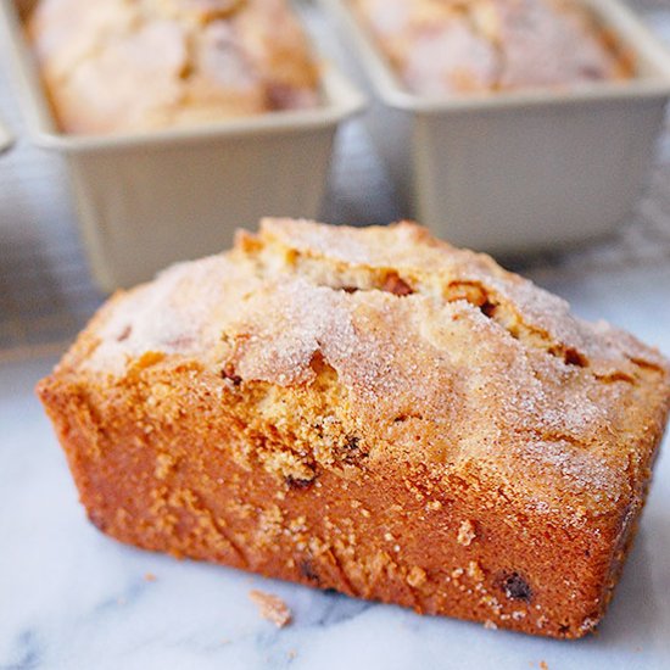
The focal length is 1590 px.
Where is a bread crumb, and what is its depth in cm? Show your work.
Position in the image: (272, 608)
Opposite edges: (250, 591), (289, 623)
Size in pixels = √((289 − 250)² + (623 − 591)²) = 50 px
Physical size ≈ 1.2 cm
Distance = focal length × physical size ÷ size in pixels = 1590 × 1.2 ÷ 50 = 38.2 cm
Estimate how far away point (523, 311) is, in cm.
37.3
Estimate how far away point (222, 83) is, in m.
0.484
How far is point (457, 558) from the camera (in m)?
0.364
